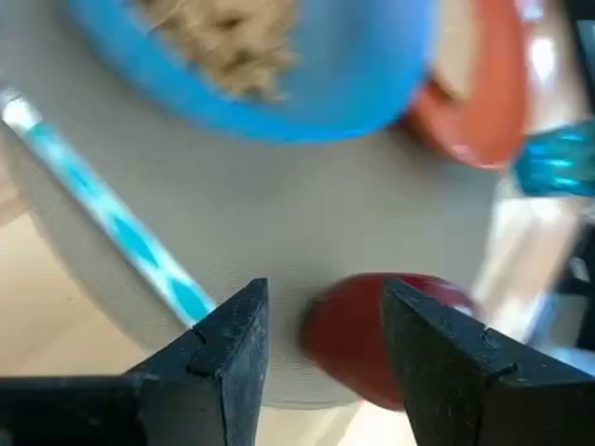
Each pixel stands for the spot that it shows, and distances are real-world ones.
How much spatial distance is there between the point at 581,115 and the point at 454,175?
32.1 centimetres

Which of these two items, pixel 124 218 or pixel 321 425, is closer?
pixel 124 218

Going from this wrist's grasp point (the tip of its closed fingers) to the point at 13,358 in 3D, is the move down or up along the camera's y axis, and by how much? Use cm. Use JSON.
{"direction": "down", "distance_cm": 2.8}

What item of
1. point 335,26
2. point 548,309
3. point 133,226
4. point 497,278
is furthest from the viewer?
point 548,309

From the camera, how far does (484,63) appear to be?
0.34 m

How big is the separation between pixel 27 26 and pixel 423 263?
262 millimetres

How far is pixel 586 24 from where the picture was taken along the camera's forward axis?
1.652ft

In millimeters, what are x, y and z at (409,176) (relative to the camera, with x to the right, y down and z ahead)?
(79, -33, 286)

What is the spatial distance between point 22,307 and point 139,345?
0.05 metres

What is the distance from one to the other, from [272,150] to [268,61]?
44 millimetres

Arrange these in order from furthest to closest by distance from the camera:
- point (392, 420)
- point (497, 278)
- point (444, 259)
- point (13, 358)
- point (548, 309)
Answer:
1. point (548, 309)
2. point (497, 278)
3. point (444, 259)
4. point (392, 420)
5. point (13, 358)

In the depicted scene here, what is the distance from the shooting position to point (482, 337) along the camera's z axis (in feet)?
0.23

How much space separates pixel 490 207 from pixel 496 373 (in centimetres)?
33.3

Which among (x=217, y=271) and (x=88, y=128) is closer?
(x=88, y=128)

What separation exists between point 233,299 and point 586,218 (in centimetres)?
57.5

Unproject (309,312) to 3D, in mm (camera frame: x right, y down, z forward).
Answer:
(6, 50, 221)

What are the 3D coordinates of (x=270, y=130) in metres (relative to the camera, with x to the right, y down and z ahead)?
(-0.010, -0.034, 0.146)

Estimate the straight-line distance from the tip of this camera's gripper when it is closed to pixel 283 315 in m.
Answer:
0.11

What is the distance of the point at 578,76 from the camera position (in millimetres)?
514

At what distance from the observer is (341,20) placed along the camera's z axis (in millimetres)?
225

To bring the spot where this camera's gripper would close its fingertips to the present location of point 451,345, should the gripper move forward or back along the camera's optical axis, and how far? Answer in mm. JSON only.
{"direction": "back", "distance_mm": 41}

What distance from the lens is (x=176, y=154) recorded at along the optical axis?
17.8cm

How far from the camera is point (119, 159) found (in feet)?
0.53

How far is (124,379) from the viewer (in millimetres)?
35

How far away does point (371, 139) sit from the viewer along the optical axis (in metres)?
0.26

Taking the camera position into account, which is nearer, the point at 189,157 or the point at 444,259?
the point at 189,157

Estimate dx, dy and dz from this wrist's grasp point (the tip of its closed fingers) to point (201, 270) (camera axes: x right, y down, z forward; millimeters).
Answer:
(-52, 2, 74)
